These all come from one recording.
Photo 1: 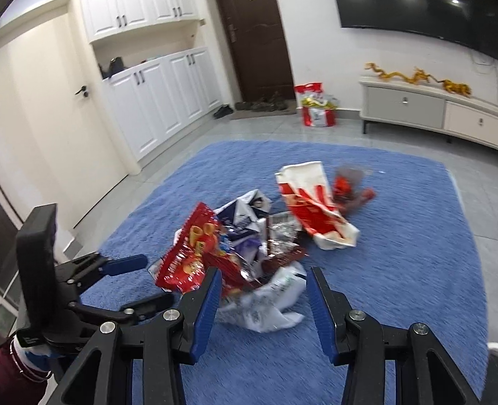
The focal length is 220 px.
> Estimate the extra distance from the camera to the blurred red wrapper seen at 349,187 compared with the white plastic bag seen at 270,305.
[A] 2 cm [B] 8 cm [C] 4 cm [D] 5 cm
D
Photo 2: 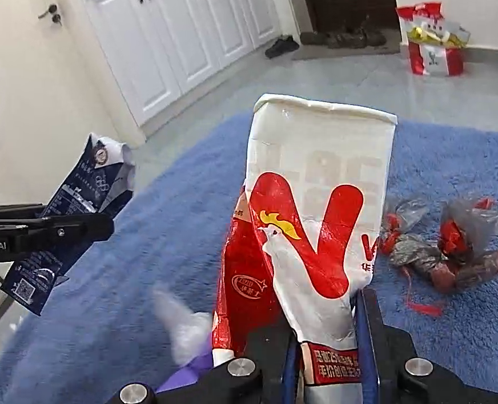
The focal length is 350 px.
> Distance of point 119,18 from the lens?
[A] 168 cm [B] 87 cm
A
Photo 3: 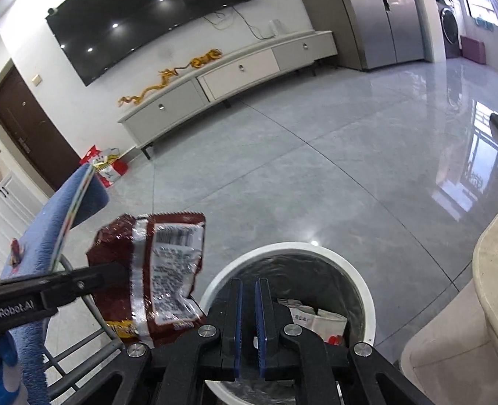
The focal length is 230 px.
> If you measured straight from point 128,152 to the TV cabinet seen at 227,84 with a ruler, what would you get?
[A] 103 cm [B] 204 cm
A
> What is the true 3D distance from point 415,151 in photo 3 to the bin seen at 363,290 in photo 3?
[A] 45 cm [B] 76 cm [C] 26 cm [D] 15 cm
B
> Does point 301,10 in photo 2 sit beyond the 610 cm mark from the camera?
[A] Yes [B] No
B
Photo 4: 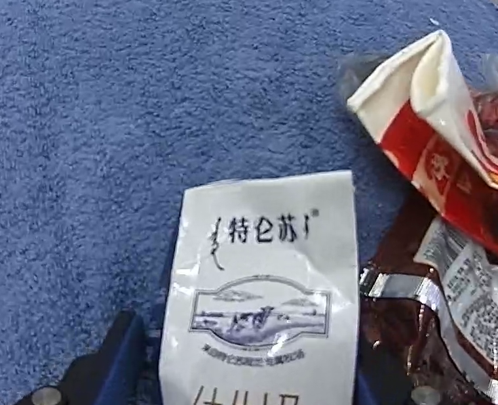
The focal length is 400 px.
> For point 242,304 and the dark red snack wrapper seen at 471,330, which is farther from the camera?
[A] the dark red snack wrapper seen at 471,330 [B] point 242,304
A
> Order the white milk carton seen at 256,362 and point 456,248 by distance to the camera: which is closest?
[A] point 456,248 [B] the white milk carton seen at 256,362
B
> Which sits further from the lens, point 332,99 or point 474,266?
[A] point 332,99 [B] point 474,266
A
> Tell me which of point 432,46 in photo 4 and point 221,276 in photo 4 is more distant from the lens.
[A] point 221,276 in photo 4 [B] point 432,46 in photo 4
B
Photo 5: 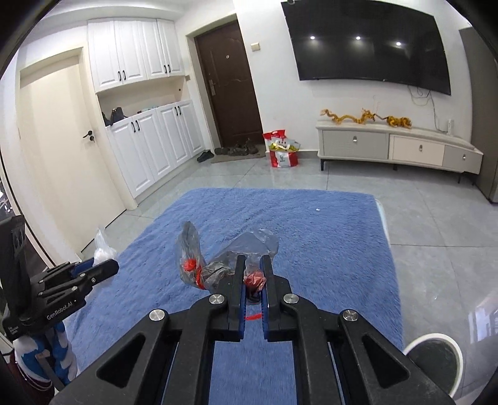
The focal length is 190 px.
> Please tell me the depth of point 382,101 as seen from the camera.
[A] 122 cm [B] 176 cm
A
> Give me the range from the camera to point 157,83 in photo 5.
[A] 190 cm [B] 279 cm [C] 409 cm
A
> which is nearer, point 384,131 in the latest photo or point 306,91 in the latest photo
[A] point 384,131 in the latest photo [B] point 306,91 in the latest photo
A
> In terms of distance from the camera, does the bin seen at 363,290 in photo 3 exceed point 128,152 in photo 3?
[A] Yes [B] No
B
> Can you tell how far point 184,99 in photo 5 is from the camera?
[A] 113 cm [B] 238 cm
B
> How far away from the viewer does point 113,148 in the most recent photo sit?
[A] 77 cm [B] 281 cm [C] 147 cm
C
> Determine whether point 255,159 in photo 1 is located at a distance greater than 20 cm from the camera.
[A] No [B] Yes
B
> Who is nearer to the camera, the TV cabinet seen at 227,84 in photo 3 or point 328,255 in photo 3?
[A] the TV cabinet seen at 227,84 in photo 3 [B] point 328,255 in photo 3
B
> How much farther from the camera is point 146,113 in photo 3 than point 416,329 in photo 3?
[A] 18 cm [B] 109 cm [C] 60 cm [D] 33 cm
B
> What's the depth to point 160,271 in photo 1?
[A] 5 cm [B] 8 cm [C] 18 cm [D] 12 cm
C
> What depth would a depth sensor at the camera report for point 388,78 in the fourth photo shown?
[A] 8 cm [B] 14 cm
B
